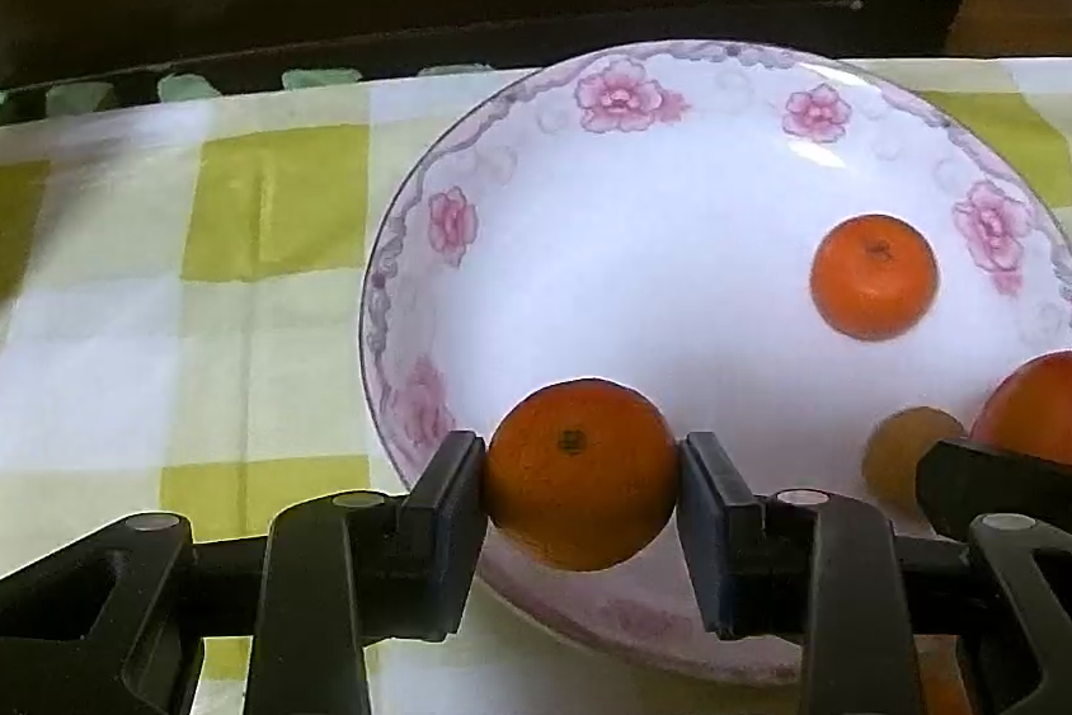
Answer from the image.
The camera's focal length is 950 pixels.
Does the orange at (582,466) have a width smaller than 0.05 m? Yes
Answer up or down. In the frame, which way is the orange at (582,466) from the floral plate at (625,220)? Down
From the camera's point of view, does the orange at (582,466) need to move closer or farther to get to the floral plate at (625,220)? Farther
